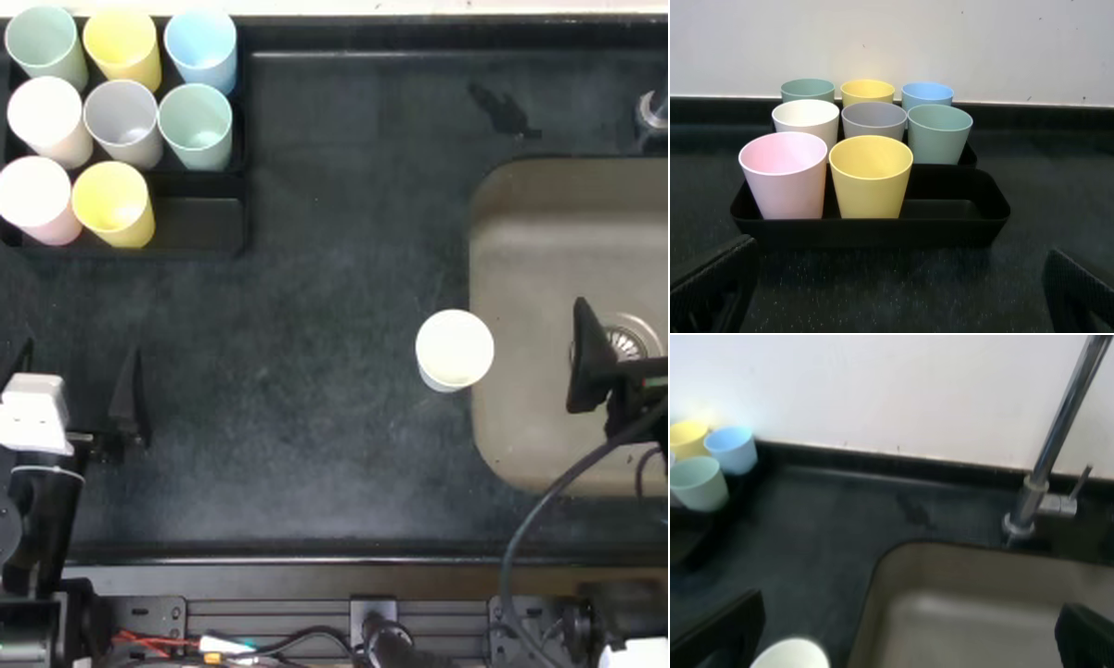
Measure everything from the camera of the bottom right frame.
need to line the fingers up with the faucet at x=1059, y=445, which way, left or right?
right
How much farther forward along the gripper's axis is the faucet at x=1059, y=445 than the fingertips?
approximately 0.315 metres
